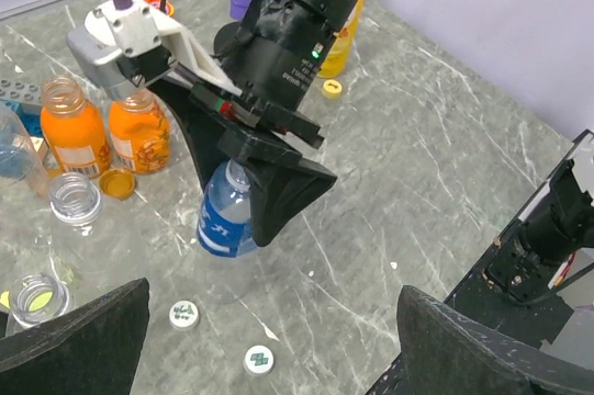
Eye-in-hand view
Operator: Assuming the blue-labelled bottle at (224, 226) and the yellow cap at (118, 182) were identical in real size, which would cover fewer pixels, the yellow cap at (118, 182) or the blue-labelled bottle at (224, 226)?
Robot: the yellow cap
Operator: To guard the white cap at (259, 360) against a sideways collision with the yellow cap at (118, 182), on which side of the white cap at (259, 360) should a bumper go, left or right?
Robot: left
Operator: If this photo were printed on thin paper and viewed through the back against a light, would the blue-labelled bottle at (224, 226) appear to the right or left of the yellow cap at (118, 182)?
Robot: left
